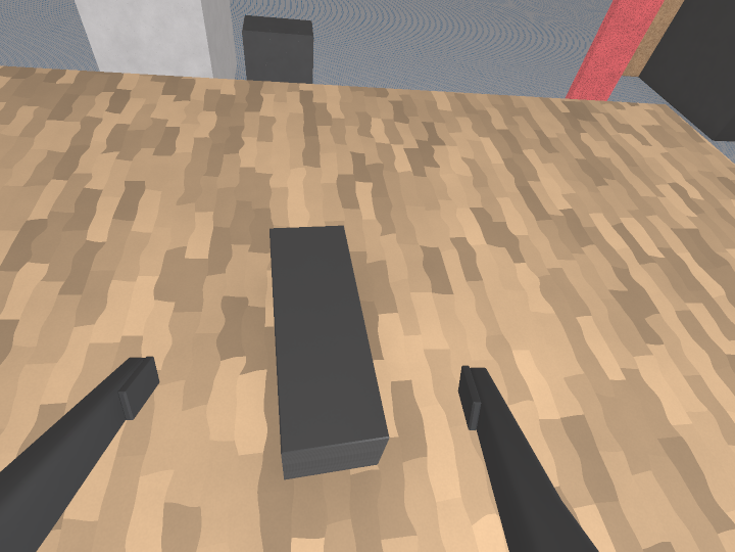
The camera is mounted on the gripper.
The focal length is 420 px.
[request] Need the closer of the block at (323, 356) and the spot at (598, 127) to the camera.
[reply] the block at (323, 356)
[request] If I'm looking through this camera, how far away is the spot at (577, 516)?
[reply] about 14.7 cm
[request] Estimate depth: the spot at (238, 50).
[reply] about 204.2 cm
[request] For this photo, is the spot at (665, 232) or the spot at (229, 286) closer to the camera?
[reply] the spot at (229, 286)
[request] what is distance of the spot at (532, 384) to the camera
[reply] about 17.9 cm
[request] How far away does the spot at (270, 359) sit from the point where this was shot?
[reply] about 17.3 cm
